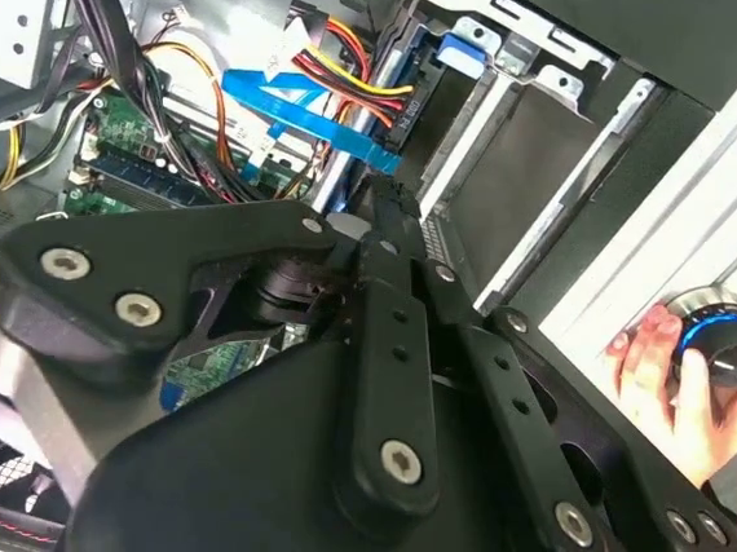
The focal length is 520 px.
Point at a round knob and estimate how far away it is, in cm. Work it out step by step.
Location: (715, 334)
Edges: (705, 286), (725, 386)
Apparent span = sqrt((725 - 705)**2 + (386 - 286)**2) = 102 px
Physical span ~ 7.7 cm
Distance from the camera = focal length * physical span / apparent span = 520 * 7.7 / 102 = 39.3 cm
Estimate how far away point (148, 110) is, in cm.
26.5
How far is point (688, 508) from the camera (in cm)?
8.2
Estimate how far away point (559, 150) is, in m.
0.235
